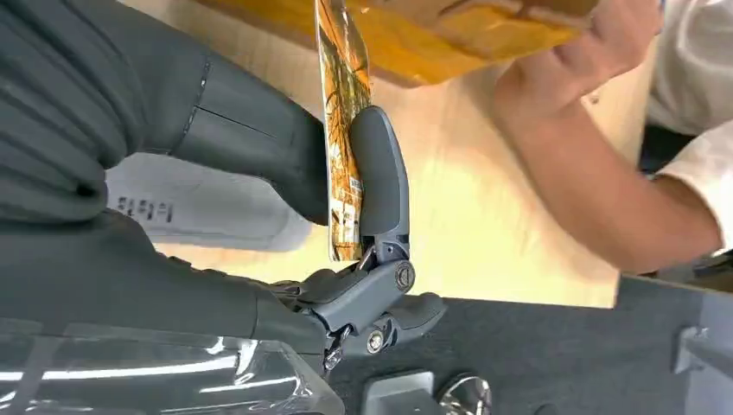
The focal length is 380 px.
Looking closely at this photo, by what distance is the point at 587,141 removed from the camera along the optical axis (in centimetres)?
37.5

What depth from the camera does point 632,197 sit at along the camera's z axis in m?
0.396

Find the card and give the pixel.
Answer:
(344, 130)

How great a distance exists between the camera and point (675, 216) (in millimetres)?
398
